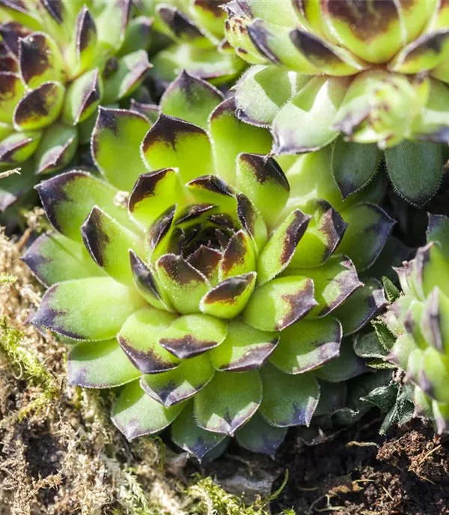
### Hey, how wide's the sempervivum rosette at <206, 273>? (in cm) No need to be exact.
8 cm

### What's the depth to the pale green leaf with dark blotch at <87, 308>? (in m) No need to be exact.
0.22 m

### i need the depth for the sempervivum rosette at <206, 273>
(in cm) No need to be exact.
22 cm

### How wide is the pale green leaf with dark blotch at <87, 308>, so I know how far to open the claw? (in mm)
13 mm

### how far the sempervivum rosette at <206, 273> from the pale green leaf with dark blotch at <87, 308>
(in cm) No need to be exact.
3 cm

